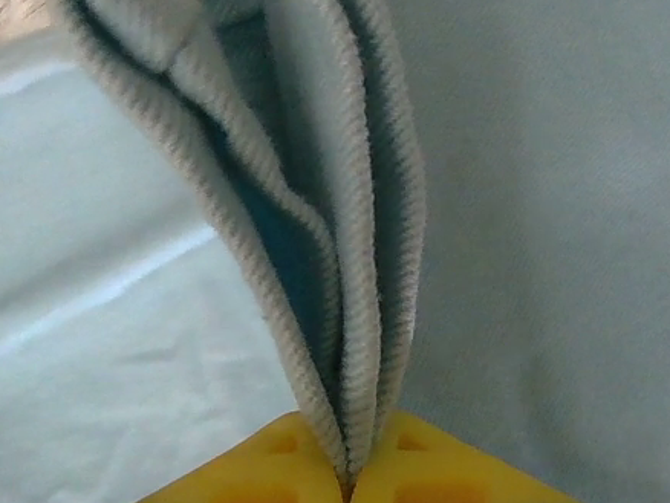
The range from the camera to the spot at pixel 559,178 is 21 cm.
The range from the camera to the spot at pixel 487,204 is 22 cm.
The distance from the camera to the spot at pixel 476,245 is 22 cm.
